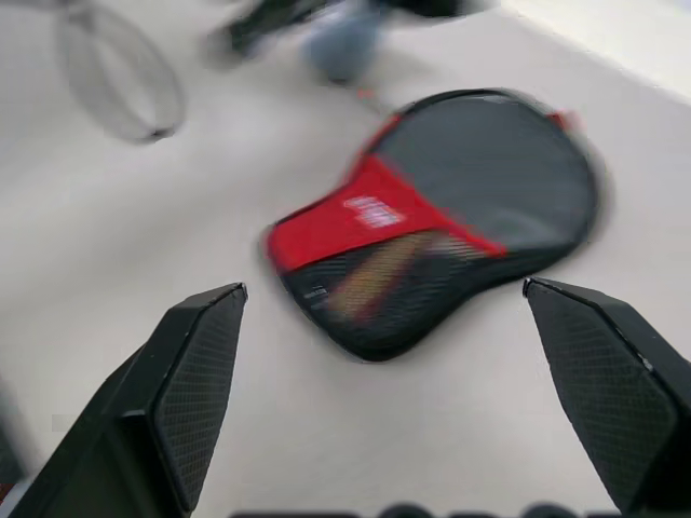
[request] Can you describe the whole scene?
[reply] A black, grey and red case shaped like a table tennis paddle lies on a pale, plain surface, with something partly visible through its mesh. Two dark gripper jaws reach in from the bottom corners. Near the top are a blurry wire-like loop and some other blurred dark and bluish items.
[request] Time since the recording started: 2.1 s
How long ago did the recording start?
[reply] 2.1 seconds ago
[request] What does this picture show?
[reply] A robot gripper's two black jaws are in front of a black and red paddle-shaped case with a mesh section, lying on a pale surface.
[request] i need the depth for the point at (412, 203)
[mm] Leave out the unit.
[reply] 322
[request] closer one? the point at (626, 451) / the point at (389, 278)
[reply] point at (626, 451)
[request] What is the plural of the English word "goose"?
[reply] Geese
[request] How far off is the point at (179, 355) from whoever took this picture in mm? Leave out the unit.
[reply] 68
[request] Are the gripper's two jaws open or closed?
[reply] The two jaws are open, with a wide gap between them.
[request] For this image, determine the depth of the table tennis paddle located at (371, 276). [mm] Leave out the unit.
[reply] 287
